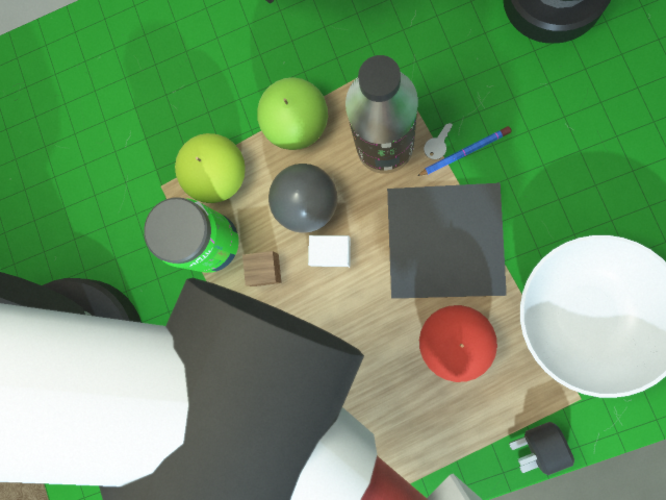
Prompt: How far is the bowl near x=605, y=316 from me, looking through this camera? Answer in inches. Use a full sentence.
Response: The bowl near x=605, y=316 sits 22.4 inches from the camera.

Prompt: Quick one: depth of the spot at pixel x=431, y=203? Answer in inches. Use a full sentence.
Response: The spot at pixel x=431, y=203 has a depth from the camera of 23.5 inches.

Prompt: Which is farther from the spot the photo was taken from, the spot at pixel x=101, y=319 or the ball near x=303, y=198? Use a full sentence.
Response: Given the spot at pixel x=101, y=319 and the ball near x=303, y=198, the farther one from the lens is the ball near x=303, y=198.

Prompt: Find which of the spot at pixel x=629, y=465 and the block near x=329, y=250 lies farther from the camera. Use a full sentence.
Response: Of the spot at pixel x=629, y=465 and the block near x=329, y=250, the one with the larger depth is the spot at pixel x=629, y=465.

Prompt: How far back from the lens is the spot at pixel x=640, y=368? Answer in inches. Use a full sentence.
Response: The range from the camera to the spot at pixel x=640, y=368 is 21.2 inches.

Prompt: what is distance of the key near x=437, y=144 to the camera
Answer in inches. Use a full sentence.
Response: The key near x=437, y=144 appears at a camera distance of 23.7 inches.

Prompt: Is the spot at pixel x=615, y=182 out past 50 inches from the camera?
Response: no

